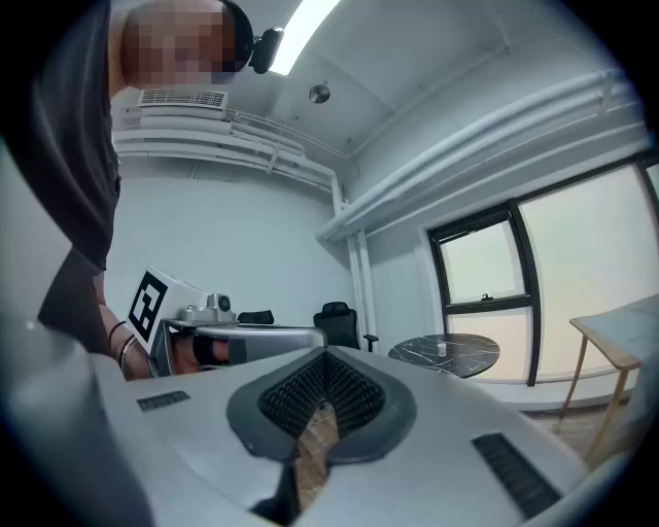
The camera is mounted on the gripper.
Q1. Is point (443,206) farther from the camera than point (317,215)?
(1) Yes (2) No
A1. (2)

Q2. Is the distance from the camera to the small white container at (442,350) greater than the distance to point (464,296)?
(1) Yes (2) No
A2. (2)

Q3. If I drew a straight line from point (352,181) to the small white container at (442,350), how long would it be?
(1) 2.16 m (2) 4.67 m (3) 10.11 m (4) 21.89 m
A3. (1)

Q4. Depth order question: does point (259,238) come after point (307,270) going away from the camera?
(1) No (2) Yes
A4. (1)

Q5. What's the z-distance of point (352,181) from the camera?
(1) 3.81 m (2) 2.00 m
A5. (2)

